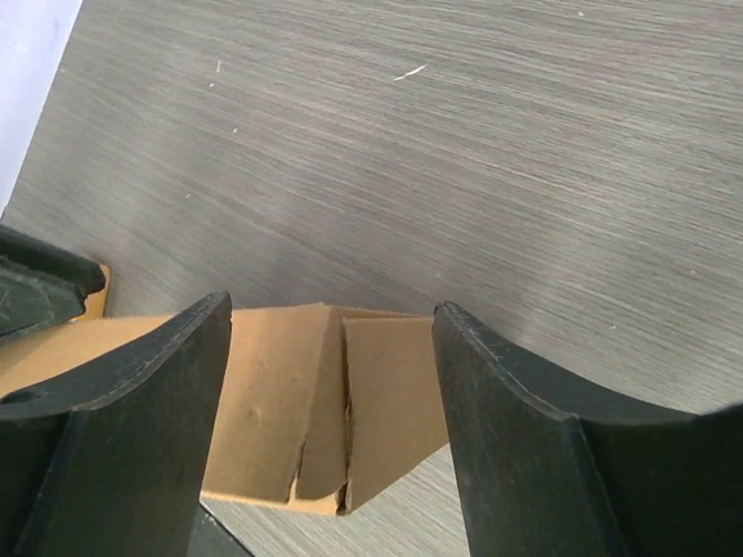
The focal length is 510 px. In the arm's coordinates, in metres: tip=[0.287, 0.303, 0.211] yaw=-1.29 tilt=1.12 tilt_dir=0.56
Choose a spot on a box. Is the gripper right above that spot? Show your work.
Box: pixel (330, 412)
Where the gripper would land: (349, 310)
Offset right in the picture ≈ 0.000 m
Offset up in the picture ≈ -0.029 m
Picture right, in the arm's axes = (cos(yaw), sin(yaw)) = (cos(-1.29), sin(-1.29)) = (0.277, -0.961)
Picture up, in the arm's axes = (-sin(yaw), cos(yaw)) = (0.961, 0.277)
Move = offset right × picture right + offset up × picture up = 0.000 × (0.277, -0.961) + (-0.029) × (0.961, 0.277) = (-0.028, -0.008) m
Goal = tip + move = (0.287, 0.303) + (-0.028, -0.008) = (0.259, 0.295) m
Distance to move = √((-0.028)² + (-0.008)²) = 0.029 m
Lined up (within 0.02 m)? 0.029 ≥ 0.02, so no
